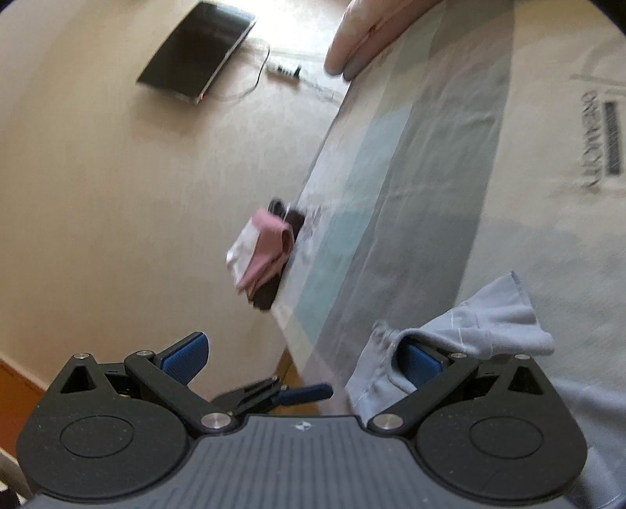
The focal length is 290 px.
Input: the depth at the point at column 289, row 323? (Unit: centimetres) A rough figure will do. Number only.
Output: 62
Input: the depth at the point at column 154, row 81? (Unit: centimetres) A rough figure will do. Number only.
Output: 119
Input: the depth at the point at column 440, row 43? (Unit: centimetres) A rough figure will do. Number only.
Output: 39
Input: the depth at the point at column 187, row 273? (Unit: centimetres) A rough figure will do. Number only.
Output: 149
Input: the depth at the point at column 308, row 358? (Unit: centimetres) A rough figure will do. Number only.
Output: 47
